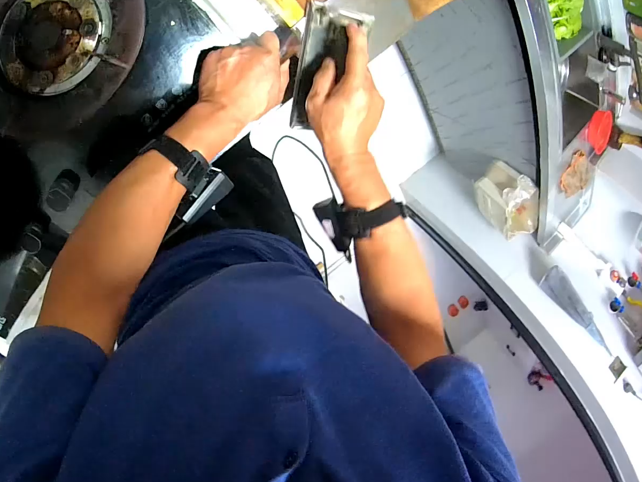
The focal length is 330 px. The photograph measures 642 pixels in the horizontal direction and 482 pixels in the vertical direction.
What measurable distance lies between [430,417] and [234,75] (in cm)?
37.1

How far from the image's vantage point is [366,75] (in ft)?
1.126

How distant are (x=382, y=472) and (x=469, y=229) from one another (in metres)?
1.465

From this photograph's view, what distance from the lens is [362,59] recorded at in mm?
332

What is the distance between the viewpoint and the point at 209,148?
31.0cm

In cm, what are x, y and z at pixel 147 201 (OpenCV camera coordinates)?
(-15.1, -3.7, 26.1)

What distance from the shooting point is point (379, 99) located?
0.364 metres

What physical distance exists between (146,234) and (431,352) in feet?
1.048

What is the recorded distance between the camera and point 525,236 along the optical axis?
47.99 inches

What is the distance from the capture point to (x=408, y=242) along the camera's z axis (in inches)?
15.03

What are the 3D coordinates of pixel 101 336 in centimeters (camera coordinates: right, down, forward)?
(-16.7, 7.2, 20.4)

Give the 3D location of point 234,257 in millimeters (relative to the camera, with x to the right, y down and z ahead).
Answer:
(-116, 22, 429)

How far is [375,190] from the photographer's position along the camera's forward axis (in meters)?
0.385

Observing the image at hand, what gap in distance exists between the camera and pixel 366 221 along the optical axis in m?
0.380

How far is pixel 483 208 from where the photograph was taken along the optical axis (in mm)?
1291
